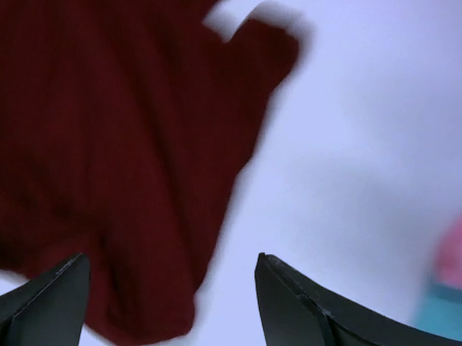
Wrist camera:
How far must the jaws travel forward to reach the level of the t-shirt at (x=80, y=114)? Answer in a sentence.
The t-shirt at (x=80, y=114) lies ahead of the gripper tips, along the gripper axis, by 17.6 cm.

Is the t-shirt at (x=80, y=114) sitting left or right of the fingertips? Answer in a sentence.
To center on the t-shirt at (x=80, y=114), the arm must translate left.

